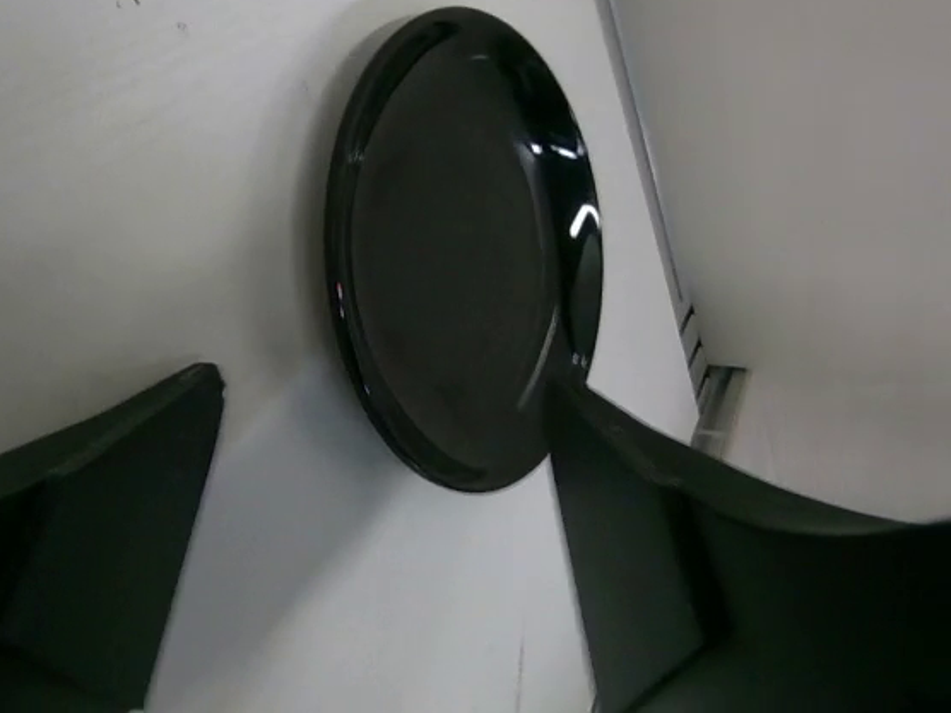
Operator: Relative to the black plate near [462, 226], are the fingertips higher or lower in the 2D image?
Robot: Lower
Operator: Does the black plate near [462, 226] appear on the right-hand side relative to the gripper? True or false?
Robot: True
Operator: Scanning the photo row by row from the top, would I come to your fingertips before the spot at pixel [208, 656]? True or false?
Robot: True
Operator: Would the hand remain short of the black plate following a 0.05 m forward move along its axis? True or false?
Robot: True
